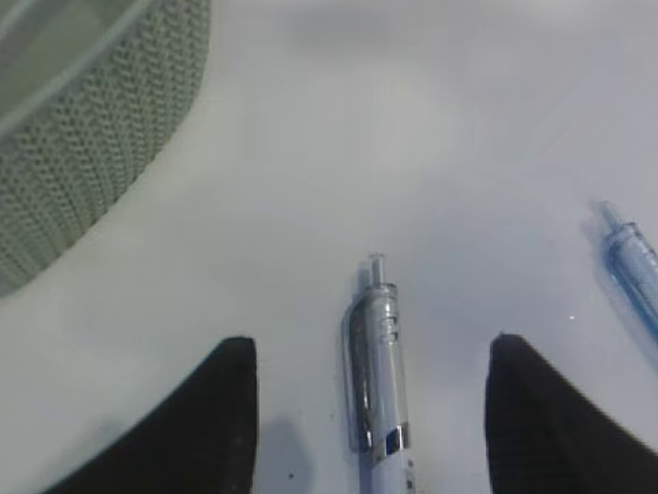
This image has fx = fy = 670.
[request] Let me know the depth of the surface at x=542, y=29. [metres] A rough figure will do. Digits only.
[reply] 0.27
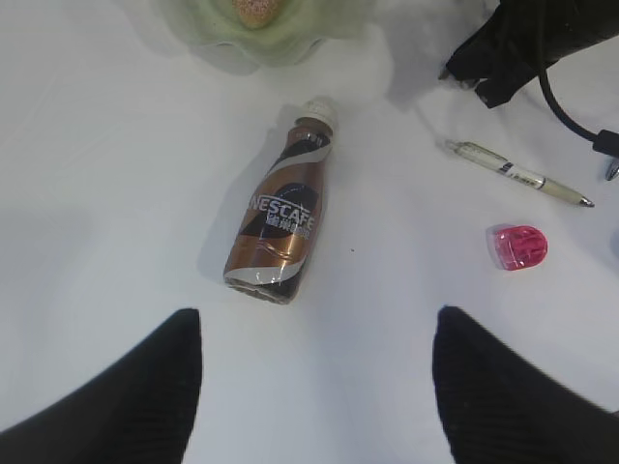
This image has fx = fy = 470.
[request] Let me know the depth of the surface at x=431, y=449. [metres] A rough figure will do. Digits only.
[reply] 0.39
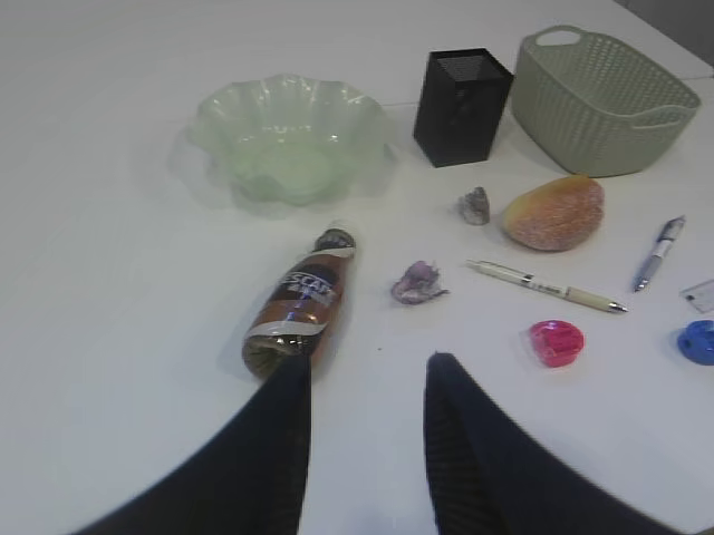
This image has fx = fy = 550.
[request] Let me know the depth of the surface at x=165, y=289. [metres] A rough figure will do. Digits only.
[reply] 0.49
